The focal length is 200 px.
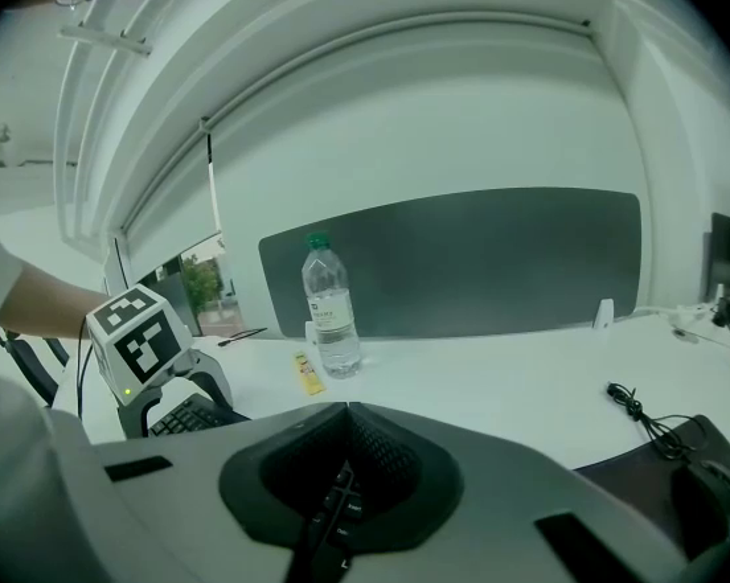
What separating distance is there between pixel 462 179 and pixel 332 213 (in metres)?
0.396

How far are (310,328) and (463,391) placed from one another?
31.4cm

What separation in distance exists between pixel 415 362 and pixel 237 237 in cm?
84.3

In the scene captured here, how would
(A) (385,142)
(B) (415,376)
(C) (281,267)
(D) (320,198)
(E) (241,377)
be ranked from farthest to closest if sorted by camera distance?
(D) (320,198)
(A) (385,142)
(C) (281,267)
(E) (241,377)
(B) (415,376)

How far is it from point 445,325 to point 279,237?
1.196 ft

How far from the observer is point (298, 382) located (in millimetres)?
292

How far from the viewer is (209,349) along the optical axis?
47.0cm

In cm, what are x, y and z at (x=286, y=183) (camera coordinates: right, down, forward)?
(-27.3, -38.8, 63.6)

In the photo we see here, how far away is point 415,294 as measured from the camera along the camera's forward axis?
343mm

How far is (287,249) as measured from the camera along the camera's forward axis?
1.264 feet

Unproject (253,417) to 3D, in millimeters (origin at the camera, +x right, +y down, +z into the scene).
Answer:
(-151, 170, 219)

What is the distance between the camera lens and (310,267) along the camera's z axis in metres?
0.266

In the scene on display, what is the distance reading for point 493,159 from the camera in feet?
1.493

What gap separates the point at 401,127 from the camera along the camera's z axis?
1.644 ft

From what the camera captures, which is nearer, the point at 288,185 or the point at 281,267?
the point at 281,267

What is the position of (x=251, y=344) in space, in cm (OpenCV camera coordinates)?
(-30.1, 13.9, 47.5)

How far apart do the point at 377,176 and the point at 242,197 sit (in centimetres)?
55.5

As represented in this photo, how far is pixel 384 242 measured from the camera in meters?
0.334

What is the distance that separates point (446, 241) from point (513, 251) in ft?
0.370

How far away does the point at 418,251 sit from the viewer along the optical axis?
324 millimetres

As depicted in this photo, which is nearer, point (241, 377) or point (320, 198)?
point (241, 377)

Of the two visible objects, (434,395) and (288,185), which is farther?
(288,185)

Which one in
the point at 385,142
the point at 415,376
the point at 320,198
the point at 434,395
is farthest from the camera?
the point at 320,198
